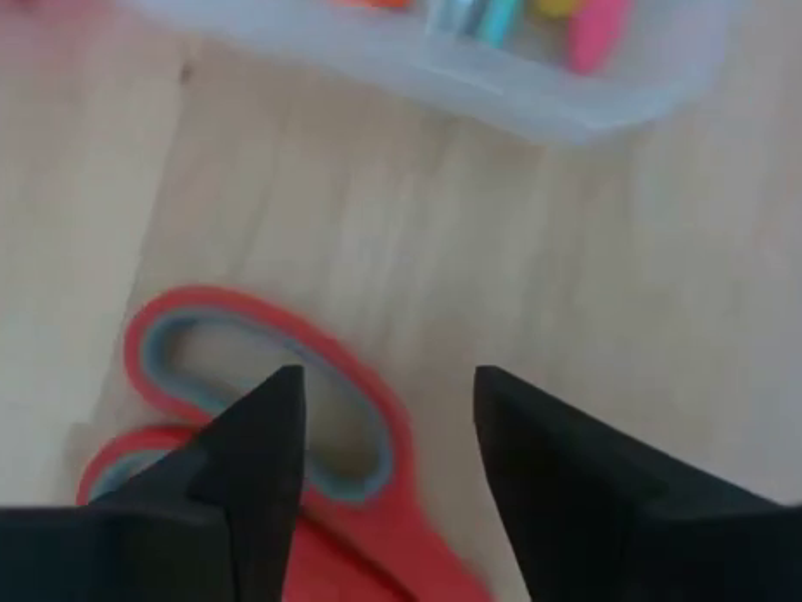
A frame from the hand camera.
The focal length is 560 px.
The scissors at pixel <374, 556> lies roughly 1.6 in from the fingertips.
